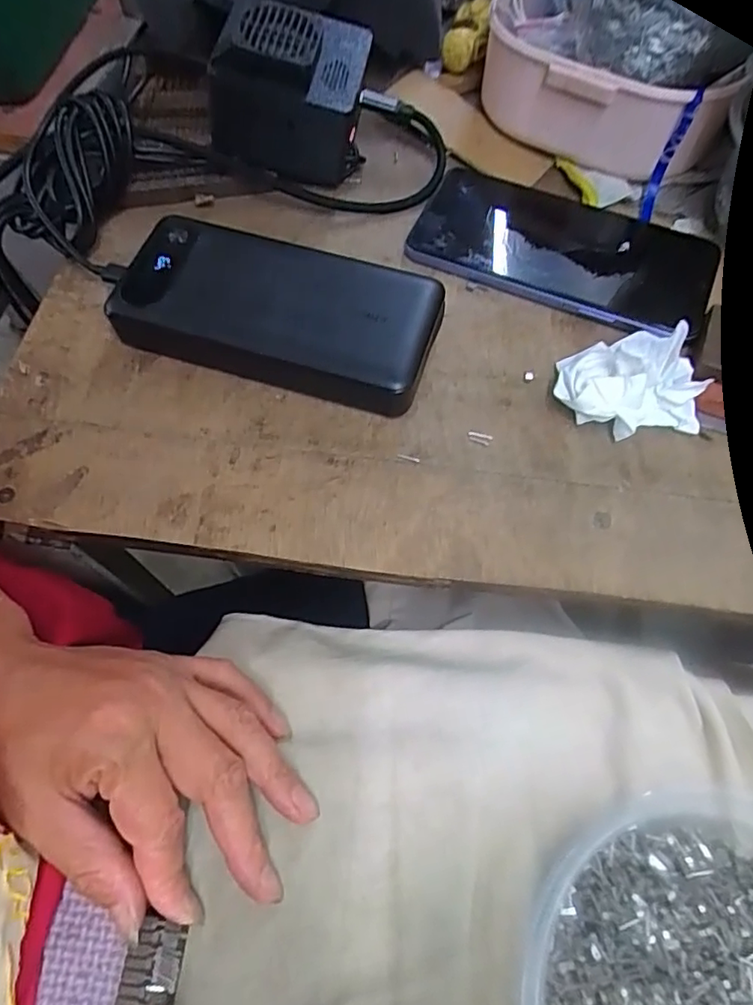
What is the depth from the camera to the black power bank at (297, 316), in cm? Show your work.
Edge pixels: (123, 273), (430, 351)
Real size parallel to the image plane ~ 15.8 cm
Apparent size = sqrt((430 - 123)**2 + (351 - 273)**2) = 317 px
Focal length ~ 580 px
Distance from the camera = focal length * real size / apparent size = 580 * 15.8 / 317 = 28.9 cm
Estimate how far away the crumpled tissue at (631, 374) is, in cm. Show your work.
Edge pixels: (555, 382), (711, 382)
Real size parallel to the image plane ~ 7.3 cm
Apparent size = 711 - 555 = 156 px
Distance from the camera = focal length * real size / apparent size = 580 * 7.3 / 156 = 27.1 cm
